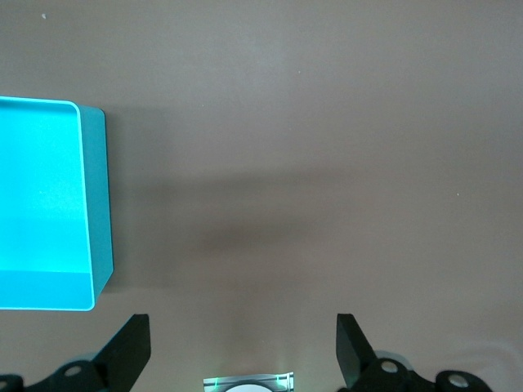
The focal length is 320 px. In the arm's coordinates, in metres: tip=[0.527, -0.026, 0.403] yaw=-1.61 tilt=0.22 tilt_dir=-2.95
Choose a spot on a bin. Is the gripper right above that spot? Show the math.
Bin: at (97, 205)
Spot straight below the gripper: (245, 165)
Offset right in the picture ≈ -0.230 m
Offset up in the picture ≈ -0.043 m
Picture right, in the arm's axes = (cos(yaw), sin(yaw)) = (cos(-1.61), sin(-1.61)) = (-0.039, -0.999)
Picture up, in the arm's axes = (-sin(yaw), cos(yaw)) = (0.999, -0.039)
Move = offset right * picture right + offset up * picture up = -0.230 * (-0.039, -0.999) + (-0.043) * (0.999, -0.039) = (-0.034, 0.231) m
New position = tip + move = (0.527, -0.026) + (-0.034, 0.231) = (0.493, 0.205) m
Length of the move = sqrt((-0.034)^2 + 0.231^2) = 0.233 m
Lined up (within 0.02 m)? 0.233 >= 0.02, so no
